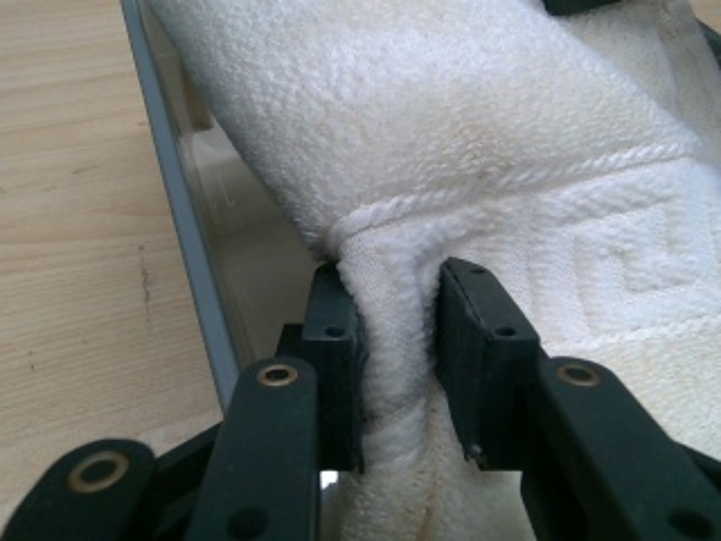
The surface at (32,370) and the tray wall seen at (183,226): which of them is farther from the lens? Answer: It would be the surface at (32,370).
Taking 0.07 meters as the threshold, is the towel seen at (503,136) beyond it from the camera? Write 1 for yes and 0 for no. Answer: 1
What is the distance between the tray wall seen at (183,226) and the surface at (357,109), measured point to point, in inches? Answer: 1.7 inches
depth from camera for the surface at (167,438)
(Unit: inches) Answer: Roughly 6.6 inches.
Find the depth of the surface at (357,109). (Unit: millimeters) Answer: That's 97 millimeters.
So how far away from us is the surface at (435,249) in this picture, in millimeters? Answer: Around 105 millimeters.
